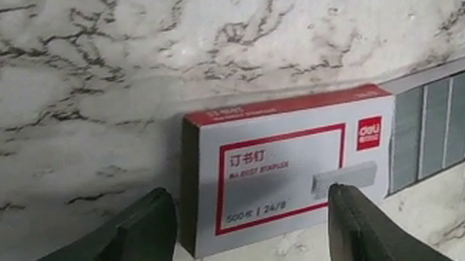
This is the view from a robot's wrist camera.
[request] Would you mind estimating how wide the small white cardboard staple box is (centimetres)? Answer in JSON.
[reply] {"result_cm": 4.0}
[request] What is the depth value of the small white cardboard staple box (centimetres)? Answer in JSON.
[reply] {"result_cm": 15.3}
